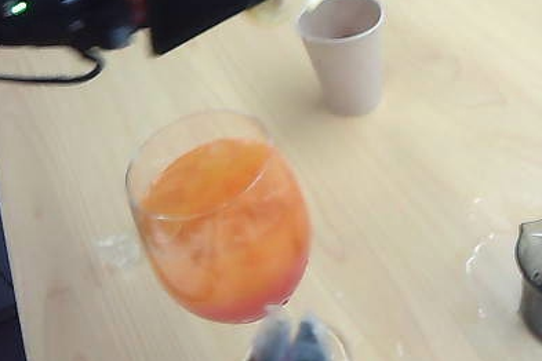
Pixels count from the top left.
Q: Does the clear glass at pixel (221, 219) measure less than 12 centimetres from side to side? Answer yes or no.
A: Yes.
